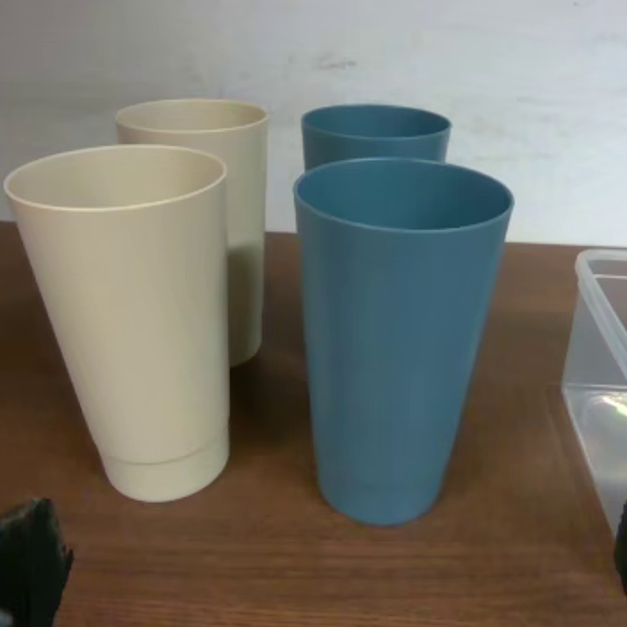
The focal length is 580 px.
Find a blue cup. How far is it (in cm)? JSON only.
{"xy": [407, 346], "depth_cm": 22.9}
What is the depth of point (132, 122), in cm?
34.1
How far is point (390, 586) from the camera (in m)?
0.27
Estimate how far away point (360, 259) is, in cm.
21.1
